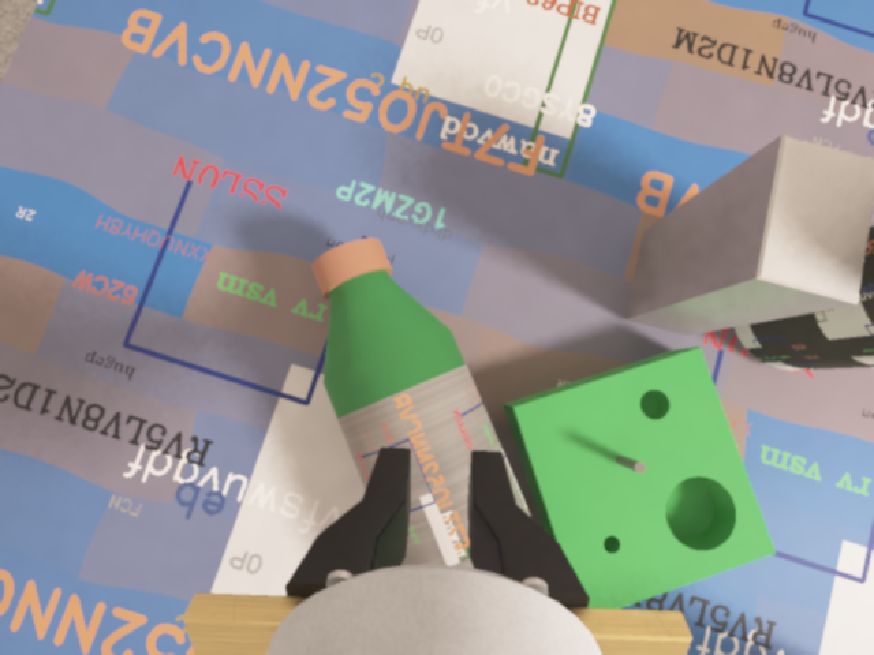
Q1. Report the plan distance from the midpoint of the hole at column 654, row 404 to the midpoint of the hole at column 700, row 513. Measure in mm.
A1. 47

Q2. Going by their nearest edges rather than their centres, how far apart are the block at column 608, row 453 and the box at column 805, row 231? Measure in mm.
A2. 8

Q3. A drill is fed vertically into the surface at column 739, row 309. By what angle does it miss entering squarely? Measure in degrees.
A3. 90

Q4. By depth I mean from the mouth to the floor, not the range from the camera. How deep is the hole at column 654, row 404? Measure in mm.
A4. 10

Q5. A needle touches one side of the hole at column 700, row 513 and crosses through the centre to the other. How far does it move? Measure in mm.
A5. 29

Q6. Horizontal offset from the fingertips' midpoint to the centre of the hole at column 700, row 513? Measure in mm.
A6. 111

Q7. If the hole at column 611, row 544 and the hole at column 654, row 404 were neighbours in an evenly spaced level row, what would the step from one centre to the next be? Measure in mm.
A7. 59

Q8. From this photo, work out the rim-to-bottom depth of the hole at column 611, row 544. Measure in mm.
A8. 8

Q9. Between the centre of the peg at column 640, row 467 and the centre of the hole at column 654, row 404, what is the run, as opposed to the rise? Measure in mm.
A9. 27

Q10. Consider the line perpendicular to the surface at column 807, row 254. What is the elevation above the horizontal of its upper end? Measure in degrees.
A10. 90

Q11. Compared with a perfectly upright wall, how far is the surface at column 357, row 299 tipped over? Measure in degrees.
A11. 63

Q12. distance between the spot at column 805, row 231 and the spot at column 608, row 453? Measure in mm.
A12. 106

